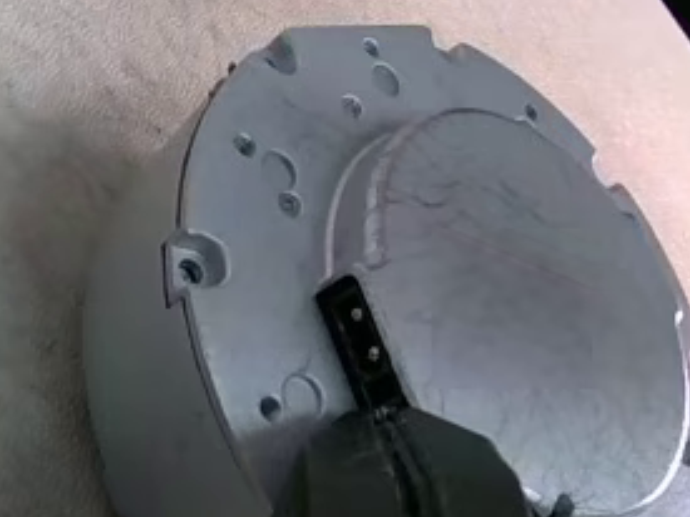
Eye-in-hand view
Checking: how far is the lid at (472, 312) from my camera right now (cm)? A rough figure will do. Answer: 12 centimetres
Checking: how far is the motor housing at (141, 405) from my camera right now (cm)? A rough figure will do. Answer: 11 centimetres
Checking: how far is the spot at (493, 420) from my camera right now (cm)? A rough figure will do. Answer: 11 centimetres
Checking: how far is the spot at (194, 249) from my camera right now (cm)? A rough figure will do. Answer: 11 centimetres
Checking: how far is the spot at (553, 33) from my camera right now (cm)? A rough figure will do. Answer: 35 centimetres
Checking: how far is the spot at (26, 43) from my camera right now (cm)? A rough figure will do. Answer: 16 centimetres
